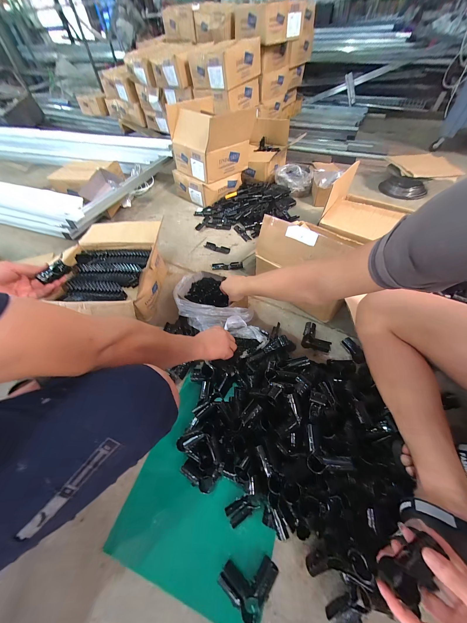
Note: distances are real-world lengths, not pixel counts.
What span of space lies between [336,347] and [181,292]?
1.761 feet

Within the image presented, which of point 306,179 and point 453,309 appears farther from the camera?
point 306,179

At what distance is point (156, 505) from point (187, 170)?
4.397 feet

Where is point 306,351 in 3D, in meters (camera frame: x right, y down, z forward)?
(0.226, 0.125, 0.661)

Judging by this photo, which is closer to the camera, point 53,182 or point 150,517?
point 150,517

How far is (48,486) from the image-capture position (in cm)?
22.2

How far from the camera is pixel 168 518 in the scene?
463 mm

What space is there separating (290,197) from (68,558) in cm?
147.4

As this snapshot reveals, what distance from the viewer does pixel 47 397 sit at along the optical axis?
273 mm

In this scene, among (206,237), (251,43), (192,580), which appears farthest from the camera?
(251,43)

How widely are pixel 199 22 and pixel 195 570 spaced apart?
2.471 meters

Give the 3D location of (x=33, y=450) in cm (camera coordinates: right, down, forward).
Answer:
(-21.5, 14.9, 23.0)

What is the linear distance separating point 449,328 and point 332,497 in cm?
41.2

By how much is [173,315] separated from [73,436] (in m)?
0.538

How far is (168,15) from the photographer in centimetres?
146.0

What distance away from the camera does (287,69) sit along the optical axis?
1.411m

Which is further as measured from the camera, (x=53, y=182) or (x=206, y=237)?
(x=53, y=182)

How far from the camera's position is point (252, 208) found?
1050mm

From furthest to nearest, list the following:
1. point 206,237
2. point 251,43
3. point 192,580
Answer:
point 251,43, point 206,237, point 192,580

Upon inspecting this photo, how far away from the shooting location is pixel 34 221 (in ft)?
3.413

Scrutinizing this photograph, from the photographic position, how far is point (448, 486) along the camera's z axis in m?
0.375

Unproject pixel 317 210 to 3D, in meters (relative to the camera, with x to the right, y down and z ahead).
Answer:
(0.444, -0.534, 1.121)

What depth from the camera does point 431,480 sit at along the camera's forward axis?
388 mm
